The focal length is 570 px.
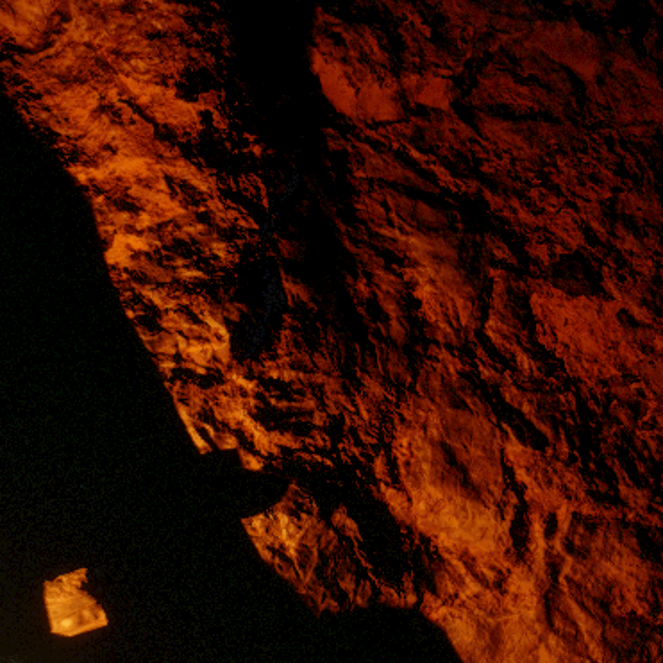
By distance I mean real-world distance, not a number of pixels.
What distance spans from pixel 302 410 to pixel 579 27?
6.12ft

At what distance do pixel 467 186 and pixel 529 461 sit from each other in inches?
43.0

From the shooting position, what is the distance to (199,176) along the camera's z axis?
6.55ft

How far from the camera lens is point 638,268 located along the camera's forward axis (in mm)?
2098

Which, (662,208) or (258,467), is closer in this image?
(258,467)

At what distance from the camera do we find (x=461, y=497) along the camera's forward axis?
2101mm

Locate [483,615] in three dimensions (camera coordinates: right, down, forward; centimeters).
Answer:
(58, 108, 211)

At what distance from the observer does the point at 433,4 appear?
232 cm

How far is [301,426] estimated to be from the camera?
77.2 inches

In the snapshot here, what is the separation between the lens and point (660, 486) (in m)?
2.05

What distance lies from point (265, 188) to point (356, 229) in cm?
37

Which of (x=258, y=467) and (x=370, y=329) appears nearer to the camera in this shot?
(x=258, y=467)

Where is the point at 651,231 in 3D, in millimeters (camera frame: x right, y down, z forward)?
(1242, -385, 2111)

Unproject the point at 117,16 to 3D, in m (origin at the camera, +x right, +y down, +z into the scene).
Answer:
(-0.69, -1.03, 1.95)

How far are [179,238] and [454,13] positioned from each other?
1459 millimetres

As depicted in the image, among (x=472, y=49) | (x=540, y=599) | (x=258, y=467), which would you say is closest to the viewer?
(x=258, y=467)

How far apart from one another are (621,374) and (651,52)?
1.30m

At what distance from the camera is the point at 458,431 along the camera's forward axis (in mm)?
2103

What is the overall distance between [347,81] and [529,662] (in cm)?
231

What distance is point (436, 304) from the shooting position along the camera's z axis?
2.17m

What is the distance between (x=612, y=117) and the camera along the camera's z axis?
2182 mm

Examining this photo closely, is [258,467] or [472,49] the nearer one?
[258,467]

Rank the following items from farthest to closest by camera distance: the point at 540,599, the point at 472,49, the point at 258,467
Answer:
the point at 472,49 → the point at 540,599 → the point at 258,467
